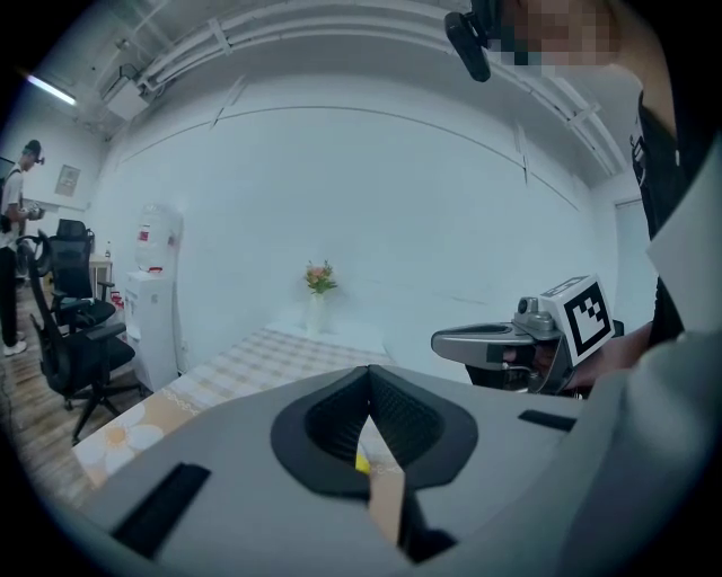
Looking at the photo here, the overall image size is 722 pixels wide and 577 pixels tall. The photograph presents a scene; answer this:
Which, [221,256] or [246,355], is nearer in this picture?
[246,355]

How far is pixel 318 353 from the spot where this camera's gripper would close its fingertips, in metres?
0.576

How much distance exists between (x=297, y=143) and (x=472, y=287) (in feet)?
4.155

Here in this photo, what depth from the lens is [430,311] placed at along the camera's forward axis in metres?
0.843

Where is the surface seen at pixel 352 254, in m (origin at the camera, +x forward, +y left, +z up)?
(0.819, 0.047, 0.130)

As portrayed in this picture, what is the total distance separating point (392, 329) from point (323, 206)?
714mm

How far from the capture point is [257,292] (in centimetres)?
82.5

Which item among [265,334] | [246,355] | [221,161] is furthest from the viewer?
[221,161]

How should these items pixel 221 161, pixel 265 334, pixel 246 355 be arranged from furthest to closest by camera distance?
pixel 221 161 → pixel 265 334 → pixel 246 355

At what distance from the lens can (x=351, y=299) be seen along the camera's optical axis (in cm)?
83.5

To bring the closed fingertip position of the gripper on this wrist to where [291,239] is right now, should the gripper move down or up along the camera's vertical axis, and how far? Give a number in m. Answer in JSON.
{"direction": "up", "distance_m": 0.262}

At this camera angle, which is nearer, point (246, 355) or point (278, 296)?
point (246, 355)

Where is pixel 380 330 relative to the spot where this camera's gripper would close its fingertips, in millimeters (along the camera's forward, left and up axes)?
(735, -87, -203)

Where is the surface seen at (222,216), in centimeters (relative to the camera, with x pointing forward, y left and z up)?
(79.4, 81.1, 37.2)

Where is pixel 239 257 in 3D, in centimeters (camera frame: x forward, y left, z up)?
(81.2, 67.0, 12.7)

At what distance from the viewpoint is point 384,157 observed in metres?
0.780

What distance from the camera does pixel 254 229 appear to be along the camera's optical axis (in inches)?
31.63

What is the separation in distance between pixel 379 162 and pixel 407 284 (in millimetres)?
653

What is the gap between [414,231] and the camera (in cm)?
81.1

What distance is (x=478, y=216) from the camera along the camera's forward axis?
2.636ft

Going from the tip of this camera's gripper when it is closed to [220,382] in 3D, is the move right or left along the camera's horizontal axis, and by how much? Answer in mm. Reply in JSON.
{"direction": "left", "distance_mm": 361}

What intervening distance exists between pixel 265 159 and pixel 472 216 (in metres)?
1.204

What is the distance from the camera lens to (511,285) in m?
0.837

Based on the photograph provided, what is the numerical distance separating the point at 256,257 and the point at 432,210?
95.1cm

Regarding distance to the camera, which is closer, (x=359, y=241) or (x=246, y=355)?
(x=246, y=355)

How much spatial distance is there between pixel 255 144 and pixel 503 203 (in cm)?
154.3

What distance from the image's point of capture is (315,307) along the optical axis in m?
0.766
